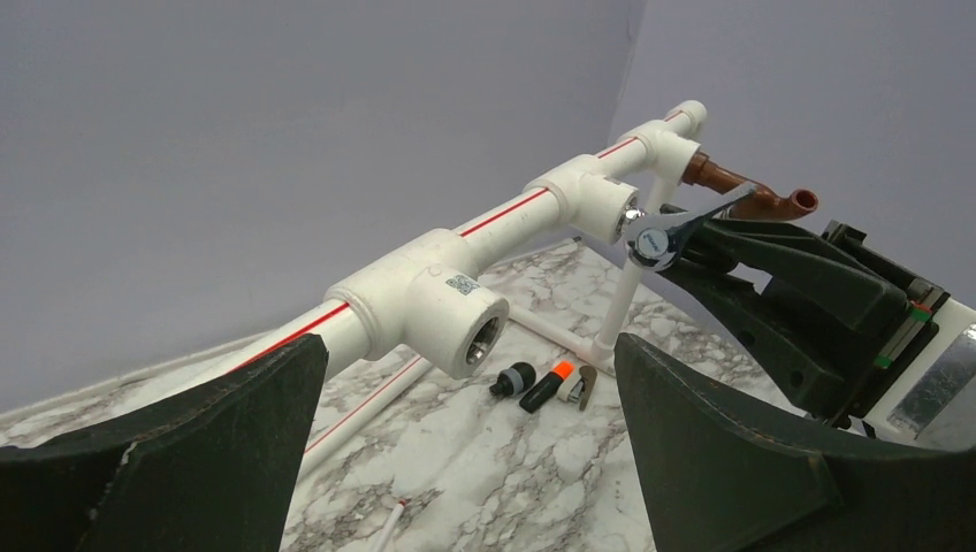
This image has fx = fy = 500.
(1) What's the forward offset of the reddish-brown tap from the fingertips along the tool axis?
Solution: The reddish-brown tap: 206 millimetres.
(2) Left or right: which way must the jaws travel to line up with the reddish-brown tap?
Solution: Right, judging by the image.
